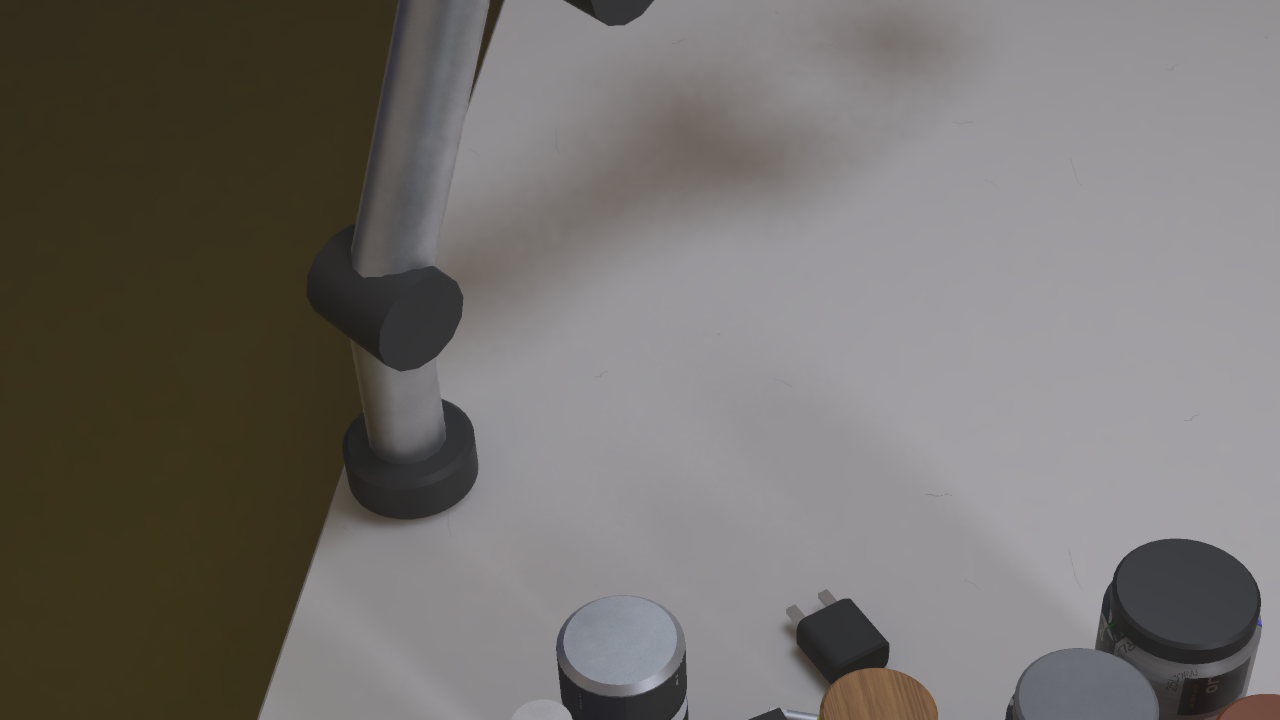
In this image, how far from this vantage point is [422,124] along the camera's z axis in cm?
116.6

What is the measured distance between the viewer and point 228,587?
2.298m

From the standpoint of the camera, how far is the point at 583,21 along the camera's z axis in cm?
170.3

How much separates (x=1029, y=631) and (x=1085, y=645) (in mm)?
33

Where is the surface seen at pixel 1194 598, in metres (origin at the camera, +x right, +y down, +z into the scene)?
(0.274, 0.118, 1.055)

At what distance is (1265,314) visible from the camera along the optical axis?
142.1 cm

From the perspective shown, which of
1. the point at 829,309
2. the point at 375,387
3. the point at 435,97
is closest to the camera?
the point at 435,97

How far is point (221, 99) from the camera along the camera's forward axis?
116.07 inches

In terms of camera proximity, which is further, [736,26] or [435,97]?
[736,26]

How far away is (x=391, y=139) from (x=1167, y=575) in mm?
474

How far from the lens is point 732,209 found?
152.4cm

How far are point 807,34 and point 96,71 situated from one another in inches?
63.55

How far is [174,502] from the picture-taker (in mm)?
2393

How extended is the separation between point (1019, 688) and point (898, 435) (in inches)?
13.55

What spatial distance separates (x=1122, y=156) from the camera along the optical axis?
1550mm

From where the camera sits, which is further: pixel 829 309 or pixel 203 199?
pixel 203 199

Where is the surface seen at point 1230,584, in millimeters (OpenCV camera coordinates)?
(294, 112, 1060)
